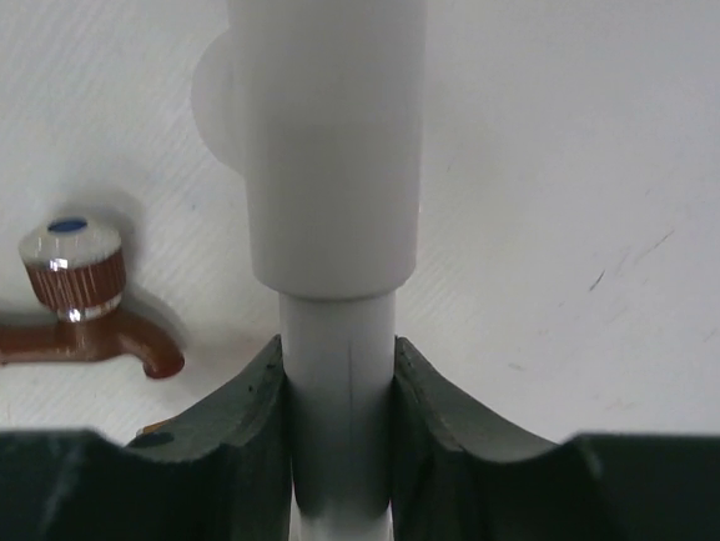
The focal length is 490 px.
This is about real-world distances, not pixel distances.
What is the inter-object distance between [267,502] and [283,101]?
66mm

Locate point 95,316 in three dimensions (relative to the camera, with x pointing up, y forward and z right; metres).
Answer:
(-0.020, 0.206, -0.115)

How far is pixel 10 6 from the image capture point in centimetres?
18.5

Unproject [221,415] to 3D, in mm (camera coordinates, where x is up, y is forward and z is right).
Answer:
(-25, 83, -24)

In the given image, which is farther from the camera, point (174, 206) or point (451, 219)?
point (451, 219)

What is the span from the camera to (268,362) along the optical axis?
113mm

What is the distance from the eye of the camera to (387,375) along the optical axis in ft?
0.36

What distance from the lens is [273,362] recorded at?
0.11 meters

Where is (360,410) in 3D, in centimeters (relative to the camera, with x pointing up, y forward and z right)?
(-3.1, 10.7, 0.0)

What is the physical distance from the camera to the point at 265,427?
7.9cm

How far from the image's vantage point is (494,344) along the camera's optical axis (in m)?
0.28

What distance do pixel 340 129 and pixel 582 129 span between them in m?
0.20

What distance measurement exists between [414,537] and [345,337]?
4.0cm

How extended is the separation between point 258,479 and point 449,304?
20.9 cm

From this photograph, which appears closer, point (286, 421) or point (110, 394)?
point (286, 421)

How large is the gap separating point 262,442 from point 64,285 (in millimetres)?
162

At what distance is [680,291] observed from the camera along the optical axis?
29.3 cm

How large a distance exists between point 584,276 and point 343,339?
8.65 inches

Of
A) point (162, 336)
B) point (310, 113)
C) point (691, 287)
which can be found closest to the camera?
point (310, 113)

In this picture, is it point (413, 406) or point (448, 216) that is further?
point (448, 216)

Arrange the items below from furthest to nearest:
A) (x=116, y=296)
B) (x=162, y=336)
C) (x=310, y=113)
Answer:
(x=162, y=336) → (x=116, y=296) → (x=310, y=113)

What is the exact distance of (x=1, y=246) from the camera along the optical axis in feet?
0.71

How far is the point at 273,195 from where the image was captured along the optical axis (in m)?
0.09
